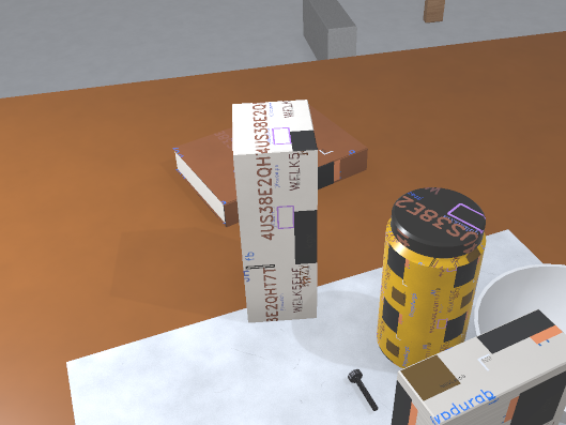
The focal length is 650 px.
- Tell me the distance from the camera to the bolt at 356,378. Measure in centimeters.
- Approx. 54.5cm.
- What's the distance to point 438,422 from the camera position (centimeters)?
- Approx. 32.3cm.
- what depth is the box at 277,208 at
Measure in centimeters.
- Approx. 52.2cm.
- Is point 532,366 farther from the camera than point 471,206, or is it the other way around?
- Point 471,206.
- Which is closer to where the photo was taken from, point 162,80 or point 482,318?
- Point 482,318.
- From the camera's point of view, which is nearer: point 170,126 or point 518,363?
- Point 518,363.
